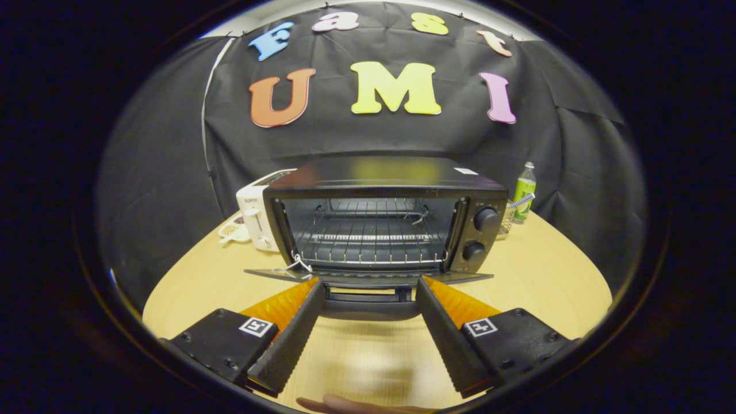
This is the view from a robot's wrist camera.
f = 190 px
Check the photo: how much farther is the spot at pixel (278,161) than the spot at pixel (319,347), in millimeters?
472 millimetres

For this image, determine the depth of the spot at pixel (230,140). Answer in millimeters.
590 millimetres

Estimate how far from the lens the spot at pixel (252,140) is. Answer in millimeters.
605 millimetres

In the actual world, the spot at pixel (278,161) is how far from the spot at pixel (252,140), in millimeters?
178 millimetres

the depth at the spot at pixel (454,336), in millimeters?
65 millimetres

